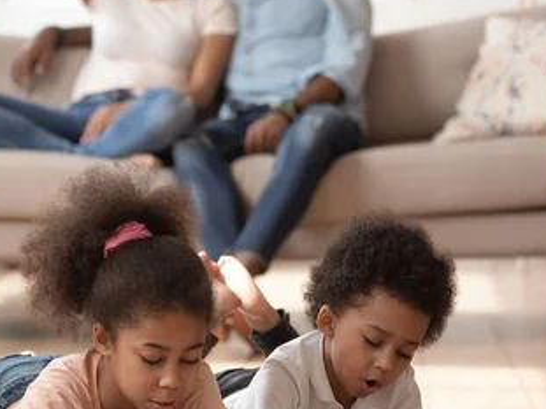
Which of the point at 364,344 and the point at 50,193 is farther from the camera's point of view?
the point at 50,193

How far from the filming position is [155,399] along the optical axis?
185 centimetres

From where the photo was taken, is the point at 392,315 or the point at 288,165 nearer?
the point at 392,315

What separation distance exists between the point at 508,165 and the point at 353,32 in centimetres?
65

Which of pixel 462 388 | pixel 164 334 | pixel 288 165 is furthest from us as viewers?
pixel 288 165

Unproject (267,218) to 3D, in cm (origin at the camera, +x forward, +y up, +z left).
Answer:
(359, -3, 1)

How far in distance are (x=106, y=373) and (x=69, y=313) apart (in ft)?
0.30

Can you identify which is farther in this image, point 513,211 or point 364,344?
point 513,211

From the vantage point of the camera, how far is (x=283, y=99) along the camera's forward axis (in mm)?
3994

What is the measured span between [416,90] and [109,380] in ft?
7.81

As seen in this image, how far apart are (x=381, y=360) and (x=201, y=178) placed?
172cm

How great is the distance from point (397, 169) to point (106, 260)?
6.13 feet

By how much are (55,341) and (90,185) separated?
68.6 inches

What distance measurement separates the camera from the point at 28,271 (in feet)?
6.55

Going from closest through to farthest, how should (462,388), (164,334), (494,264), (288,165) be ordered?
(164,334) < (462,388) < (288,165) < (494,264)

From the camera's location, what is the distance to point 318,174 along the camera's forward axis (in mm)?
3670

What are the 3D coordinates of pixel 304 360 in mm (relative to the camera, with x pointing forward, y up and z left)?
(2115, -213, -43)

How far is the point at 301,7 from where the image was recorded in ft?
13.7

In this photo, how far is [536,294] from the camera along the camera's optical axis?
474cm

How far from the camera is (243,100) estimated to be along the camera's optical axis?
4.03 meters

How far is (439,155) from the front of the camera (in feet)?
12.2

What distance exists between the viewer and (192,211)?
6.73 feet

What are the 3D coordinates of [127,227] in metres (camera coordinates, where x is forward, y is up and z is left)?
(1.94, -0.03, 0.18)
